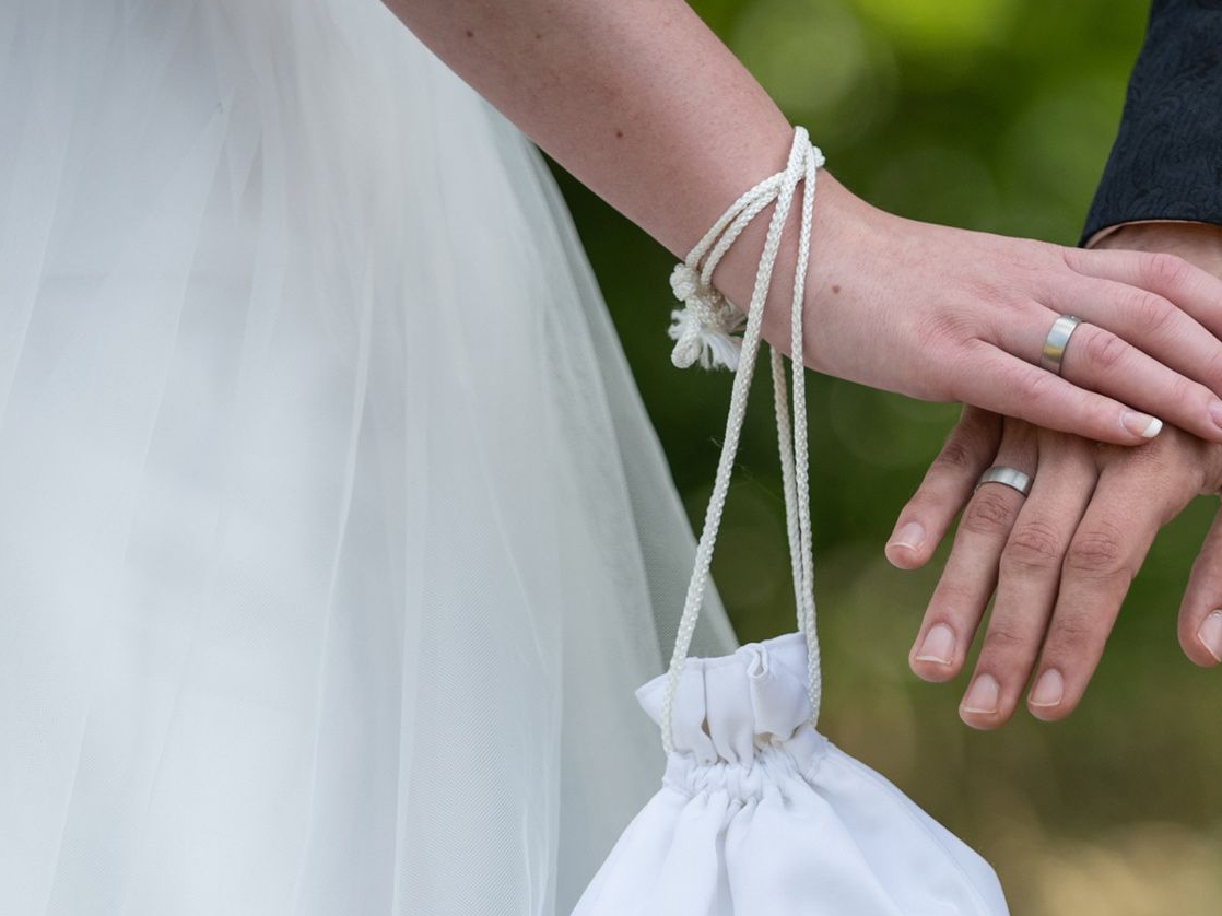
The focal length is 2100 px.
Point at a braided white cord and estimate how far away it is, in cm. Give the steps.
Pixel: (743, 359)
Endpoints: (668, 750), (798, 128)
Span in pixels = √((798 − 668)² + (750 − 128)²) = 635 px
True span ≈ 18.9 cm
Depth = focal length × true span ÷ span in pixels = 2100 × 18.9 ÷ 635 = 62.5 cm
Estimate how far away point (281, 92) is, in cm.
66.3
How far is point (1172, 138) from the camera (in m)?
0.718
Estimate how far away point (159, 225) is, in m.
0.616
